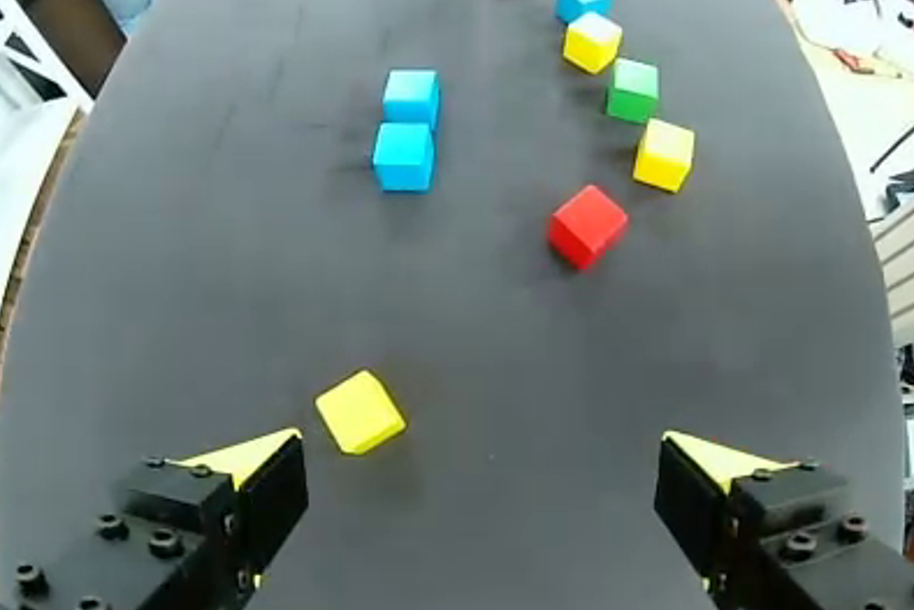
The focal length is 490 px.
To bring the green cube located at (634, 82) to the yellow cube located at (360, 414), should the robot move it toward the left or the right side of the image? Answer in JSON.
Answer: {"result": "left"}
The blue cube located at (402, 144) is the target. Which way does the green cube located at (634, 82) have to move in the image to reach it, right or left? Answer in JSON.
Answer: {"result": "left"}
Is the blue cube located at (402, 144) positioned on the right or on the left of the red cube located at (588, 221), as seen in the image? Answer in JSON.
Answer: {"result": "left"}
